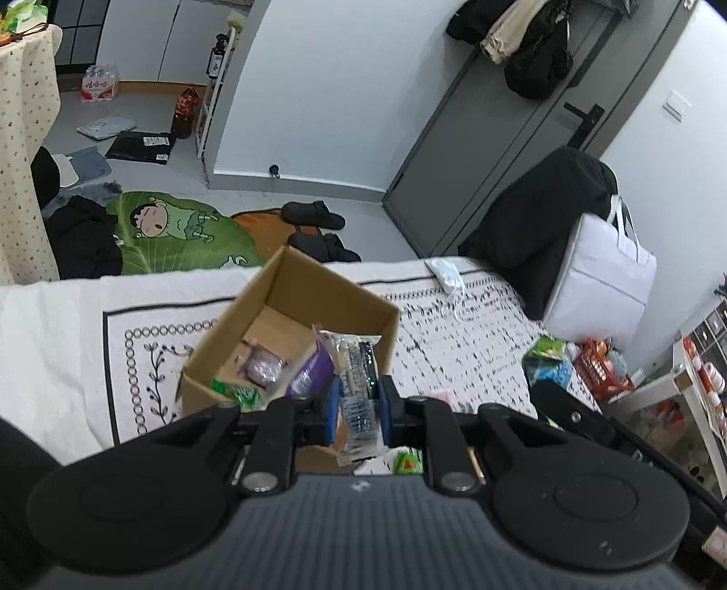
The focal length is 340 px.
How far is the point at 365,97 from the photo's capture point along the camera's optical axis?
1221mm

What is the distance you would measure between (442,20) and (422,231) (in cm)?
100.4

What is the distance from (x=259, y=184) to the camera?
1.329m

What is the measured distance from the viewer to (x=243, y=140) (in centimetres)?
115.8

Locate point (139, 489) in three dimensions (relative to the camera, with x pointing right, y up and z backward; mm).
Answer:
(-43, -37, -48)

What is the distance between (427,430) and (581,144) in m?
1.258

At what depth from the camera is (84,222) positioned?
69.7 centimetres

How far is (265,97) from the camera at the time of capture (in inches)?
41.31

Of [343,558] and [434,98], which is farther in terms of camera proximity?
[434,98]

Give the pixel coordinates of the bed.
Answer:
[68, 327]

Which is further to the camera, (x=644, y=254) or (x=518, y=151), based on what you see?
(x=518, y=151)

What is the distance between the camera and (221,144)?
112.8 centimetres

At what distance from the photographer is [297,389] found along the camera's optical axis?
0.308 metres

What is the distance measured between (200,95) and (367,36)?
872mm

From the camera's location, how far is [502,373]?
0.518 m

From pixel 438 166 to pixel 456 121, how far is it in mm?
237

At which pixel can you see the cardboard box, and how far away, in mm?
(291, 336), 402 mm

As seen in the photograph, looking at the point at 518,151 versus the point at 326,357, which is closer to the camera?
the point at 326,357

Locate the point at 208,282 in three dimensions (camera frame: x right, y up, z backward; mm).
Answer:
(-191, 25, -398)
